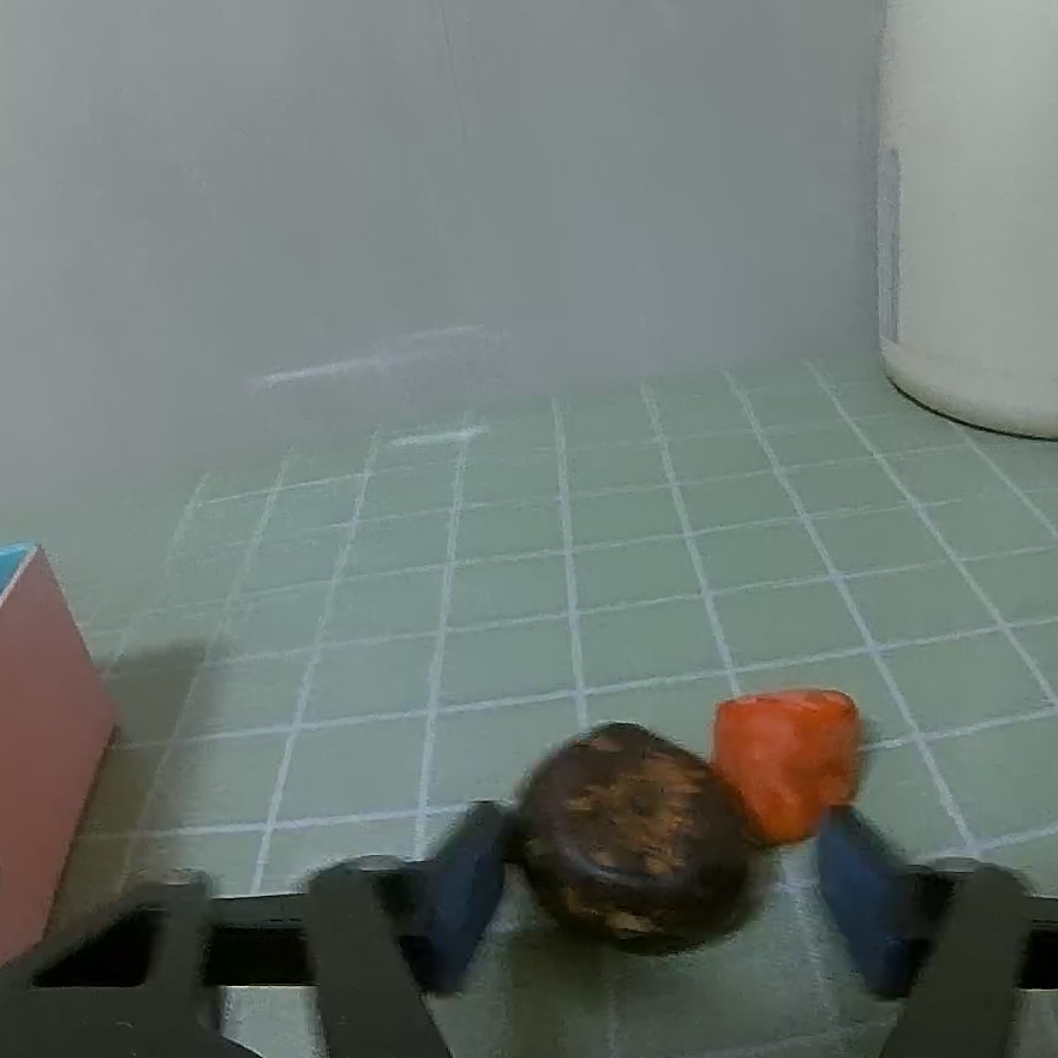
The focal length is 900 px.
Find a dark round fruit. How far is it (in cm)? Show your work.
Position in the image: (637, 849)
Edge pixels: (520, 835), (749, 835)
Span in pixels = 749 - 520 = 229 px
Physical span ~ 4.0 cm
Depth = focal length * physical span / span in pixels = 900 * 4.0 / 229 = 15.7 cm
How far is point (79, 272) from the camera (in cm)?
35.2
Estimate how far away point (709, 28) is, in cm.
33.0
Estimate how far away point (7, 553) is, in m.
0.184
